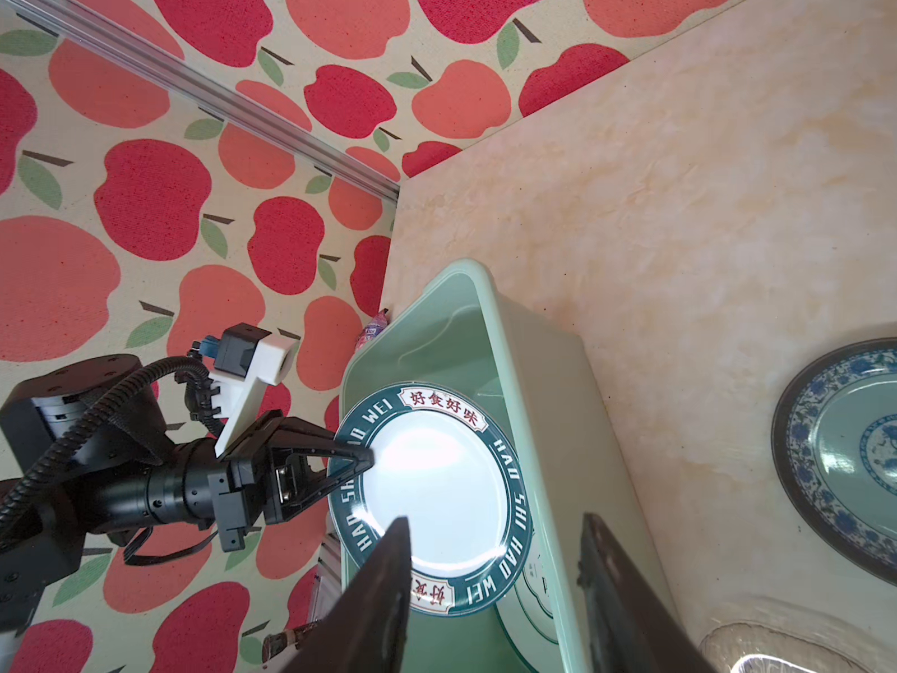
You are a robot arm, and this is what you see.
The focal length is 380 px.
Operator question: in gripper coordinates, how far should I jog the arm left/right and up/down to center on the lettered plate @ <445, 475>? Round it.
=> 4 centimetres left, 15 centimetres down
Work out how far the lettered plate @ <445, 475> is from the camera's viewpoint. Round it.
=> 31 centimetres
